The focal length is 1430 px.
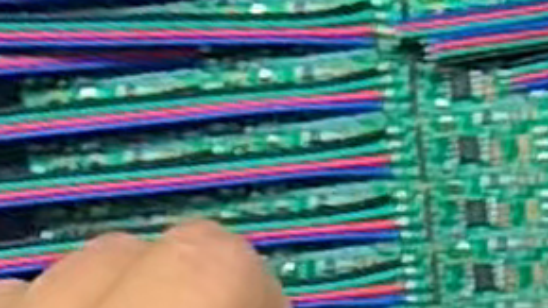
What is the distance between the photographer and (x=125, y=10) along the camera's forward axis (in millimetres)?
269

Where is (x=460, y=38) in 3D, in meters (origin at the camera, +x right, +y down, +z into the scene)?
(0.035, -0.022, 0.268)

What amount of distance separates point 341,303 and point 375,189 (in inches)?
0.87

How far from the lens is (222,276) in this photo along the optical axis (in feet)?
0.709

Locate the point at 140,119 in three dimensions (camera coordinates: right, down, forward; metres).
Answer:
(-0.024, -0.006, 0.268)

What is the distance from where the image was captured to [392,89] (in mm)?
268

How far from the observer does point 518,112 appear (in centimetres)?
26.8

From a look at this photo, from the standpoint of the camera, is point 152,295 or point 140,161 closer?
point 152,295

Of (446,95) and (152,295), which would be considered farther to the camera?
(446,95)

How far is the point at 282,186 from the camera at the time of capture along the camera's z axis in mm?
268

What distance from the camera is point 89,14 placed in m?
0.268

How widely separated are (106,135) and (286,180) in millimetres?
34

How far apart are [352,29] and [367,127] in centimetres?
1.8

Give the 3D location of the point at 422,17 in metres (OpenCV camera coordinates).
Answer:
(0.028, -0.025, 0.268)

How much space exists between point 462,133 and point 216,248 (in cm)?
6.8

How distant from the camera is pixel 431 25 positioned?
26.8 cm

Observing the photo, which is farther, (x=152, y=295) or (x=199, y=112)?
(x=199, y=112)

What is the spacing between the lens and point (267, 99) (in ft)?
0.878

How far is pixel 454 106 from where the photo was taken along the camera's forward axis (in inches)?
10.57
